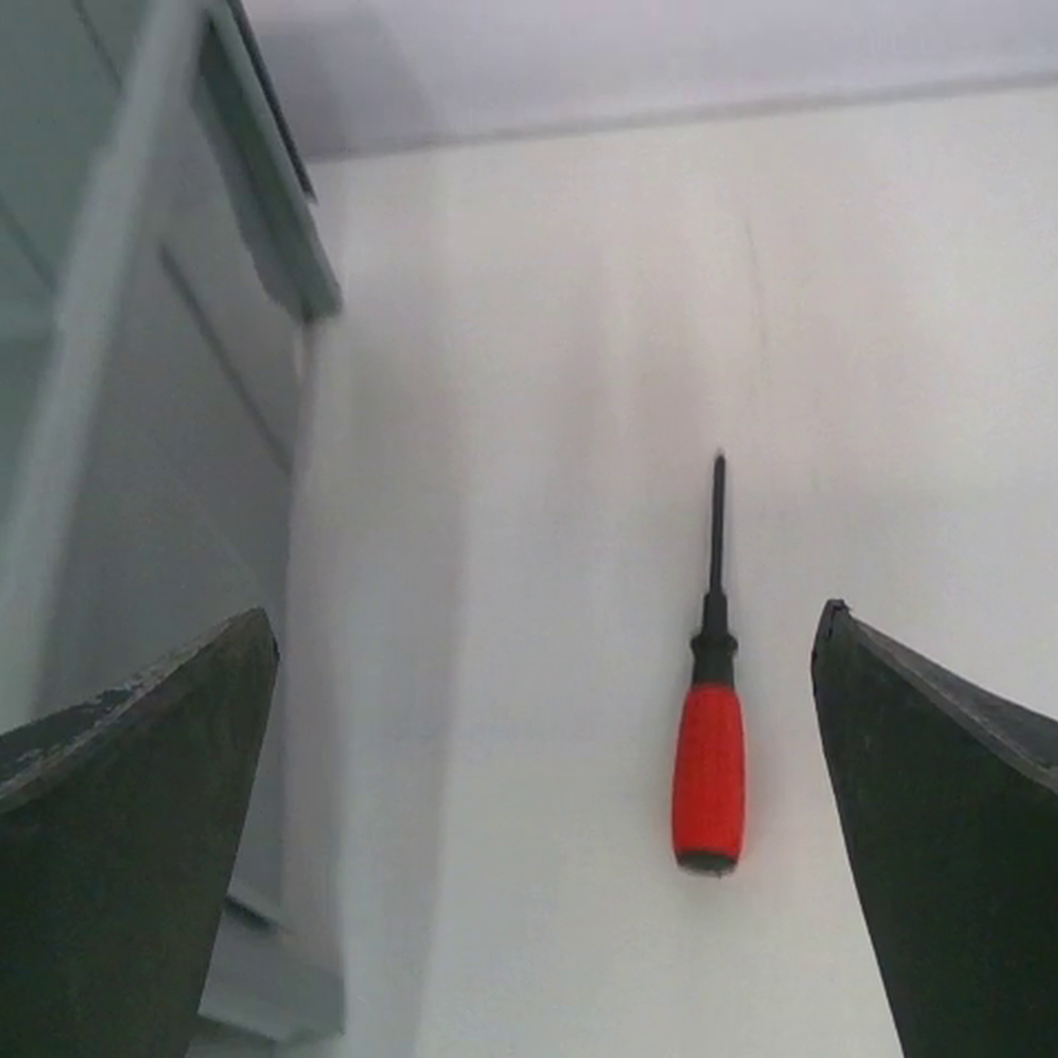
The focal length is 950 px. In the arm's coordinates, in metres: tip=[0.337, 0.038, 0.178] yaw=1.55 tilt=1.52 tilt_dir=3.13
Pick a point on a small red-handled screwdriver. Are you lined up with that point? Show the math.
Small red-handled screwdriver: pixel (708, 770)
Spot straight below the gripper: (629, 916)
Gap right in the picture ≈ 0.027 m
Gap up in the picture ≈ 0.037 m
Picture right, in the arm's axes = (cos(yaw), sin(yaw)) = (cos(1.55), sin(1.55)) = (0.021, 1.000)
Picture up, in the arm's axes = (-sin(yaw), cos(yaw)) = (-1.000, 0.021)
Move = gap right × picture right + gap up × picture up = 0.027 × (0.021, 1.000) + 0.037 × (-1.000, 0.021) = (-0.036, 0.028) m
Target = tip + move = (0.337, 0.038) + (-0.036, 0.028) = (0.301, 0.066) m
Distance to move = √((-0.036)² + 0.028²) = 0.046 m
Lined up (within 0.02 m)? 0.046 ≥ 0.02, so no
